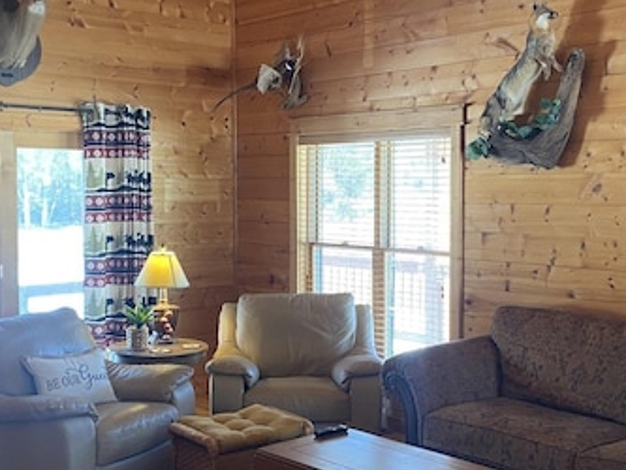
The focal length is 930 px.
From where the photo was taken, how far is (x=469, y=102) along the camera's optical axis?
5.55m

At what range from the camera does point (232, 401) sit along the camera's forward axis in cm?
521

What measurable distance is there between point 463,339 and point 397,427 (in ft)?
2.95

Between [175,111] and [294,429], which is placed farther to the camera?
[175,111]

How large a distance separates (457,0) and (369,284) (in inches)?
77.0

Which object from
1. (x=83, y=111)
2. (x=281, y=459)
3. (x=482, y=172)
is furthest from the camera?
(x=83, y=111)

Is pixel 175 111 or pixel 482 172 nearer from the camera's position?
pixel 482 172

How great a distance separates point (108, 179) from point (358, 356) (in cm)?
230

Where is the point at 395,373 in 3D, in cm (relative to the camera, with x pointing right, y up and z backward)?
(42, -70, -472)

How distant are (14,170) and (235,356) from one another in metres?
2.06

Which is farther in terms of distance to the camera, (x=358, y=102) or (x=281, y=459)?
(x=358, y=102)

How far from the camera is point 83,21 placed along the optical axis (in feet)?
21.3

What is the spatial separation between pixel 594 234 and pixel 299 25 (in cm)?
283

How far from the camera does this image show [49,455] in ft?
14.1

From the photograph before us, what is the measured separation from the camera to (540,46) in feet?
16.2

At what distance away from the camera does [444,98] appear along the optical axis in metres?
5.69

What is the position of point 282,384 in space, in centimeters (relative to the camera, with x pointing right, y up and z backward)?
(-17, -84, -523)

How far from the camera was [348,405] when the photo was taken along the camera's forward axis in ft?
17.0

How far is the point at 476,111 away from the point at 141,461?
274 centimetres

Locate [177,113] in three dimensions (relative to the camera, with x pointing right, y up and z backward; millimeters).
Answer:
(-1015, 910, -7022)

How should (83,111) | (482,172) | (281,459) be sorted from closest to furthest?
(281,459)
(482,172)
(83,111)

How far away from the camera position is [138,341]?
17.9ft

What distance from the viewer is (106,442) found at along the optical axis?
442cm
